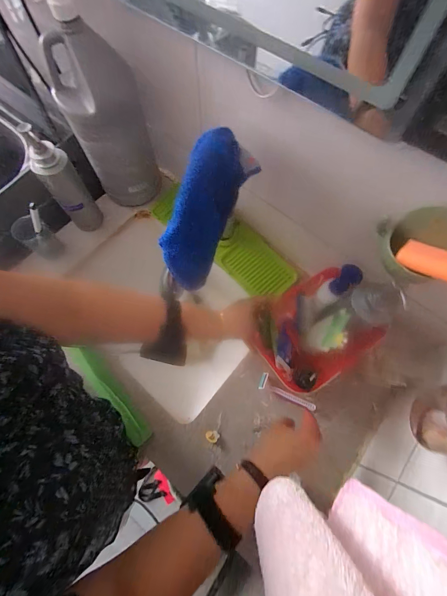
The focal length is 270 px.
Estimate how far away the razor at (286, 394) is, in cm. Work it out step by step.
Edge pixels: (259, 381), (316, 406)
True span parallel to the image plane ≈ 12.3 cm
Apparent span = √((316 − 259)² + (406 − 381)²) = 62 px
Depth = focal length × true span / apparent span = 270 × 12.3 / 62 = 53.6 cm
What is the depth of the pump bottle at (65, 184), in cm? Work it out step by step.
Edge pixels: (18, 124), (100, 227)
True span parallel to the image plane ≈ 26.1 cm
Apparent span = √((100 − 18)² + (227 − 124)²) = 132 px
Depth = focal length × true span / apparent span = 270 × 26.1 / 132 = 53.4 cm
